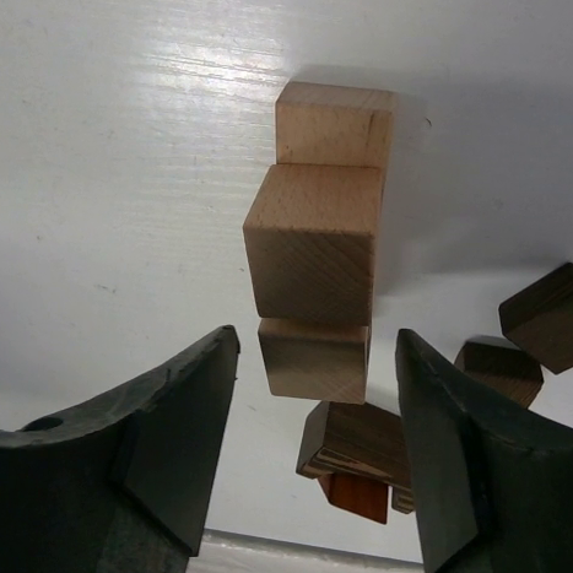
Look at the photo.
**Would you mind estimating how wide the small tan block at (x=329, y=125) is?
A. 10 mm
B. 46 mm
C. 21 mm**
C. 21 mm

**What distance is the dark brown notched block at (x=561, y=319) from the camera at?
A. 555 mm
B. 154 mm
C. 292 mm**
B. 154 mm

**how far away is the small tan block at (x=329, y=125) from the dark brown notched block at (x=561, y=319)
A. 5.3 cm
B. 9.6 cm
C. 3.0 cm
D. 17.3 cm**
B. 9.6 cm

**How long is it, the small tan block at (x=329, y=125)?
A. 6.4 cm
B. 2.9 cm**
B. 2.9 cm

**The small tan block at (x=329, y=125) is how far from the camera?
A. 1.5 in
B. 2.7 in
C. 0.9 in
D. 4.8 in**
D. 4.8 in

